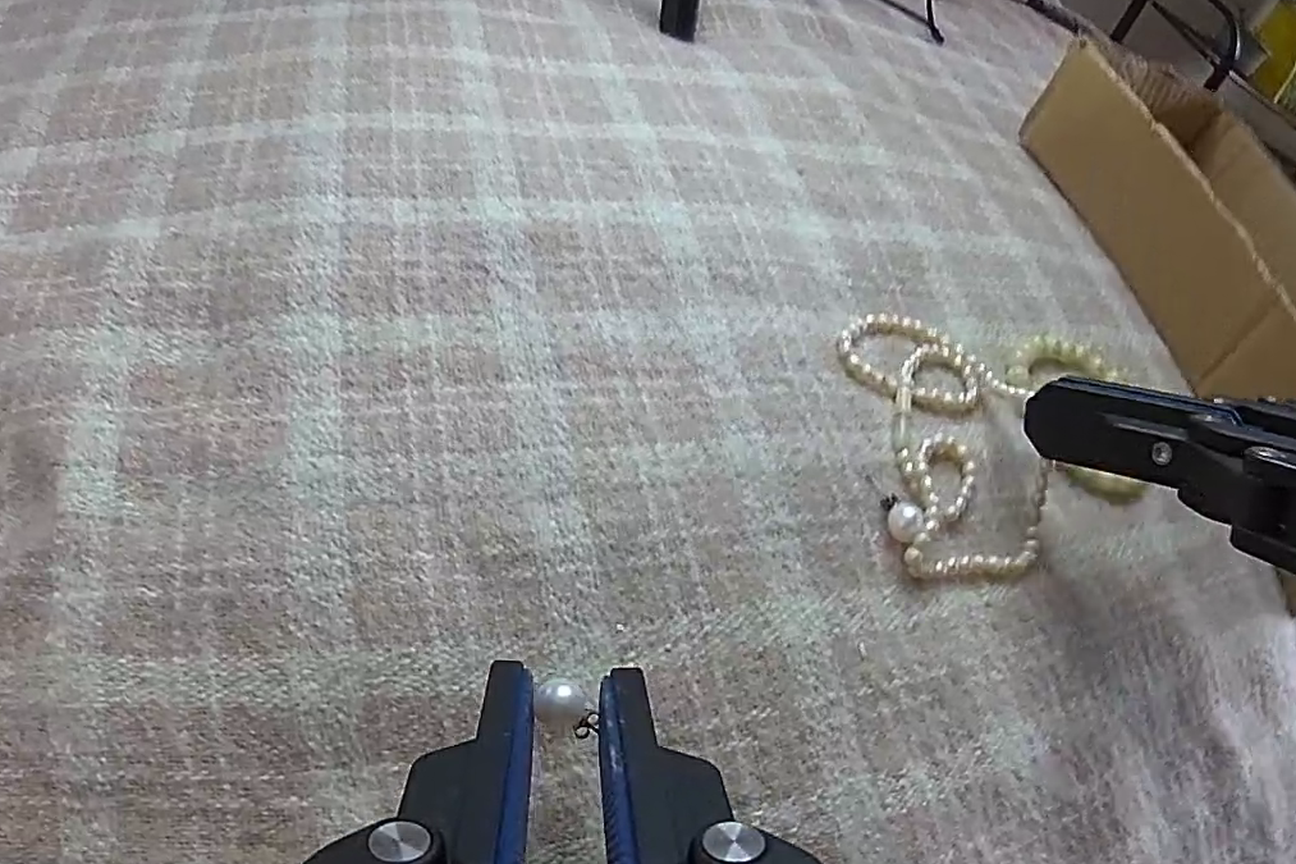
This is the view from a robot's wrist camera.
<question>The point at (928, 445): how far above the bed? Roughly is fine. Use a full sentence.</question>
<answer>Relative to the bed, the height of the point at (928, 445) is 0.00 meters.</answer>
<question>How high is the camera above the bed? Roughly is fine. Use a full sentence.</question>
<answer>The lens's height over the bed is 0.14 meters.</answer>
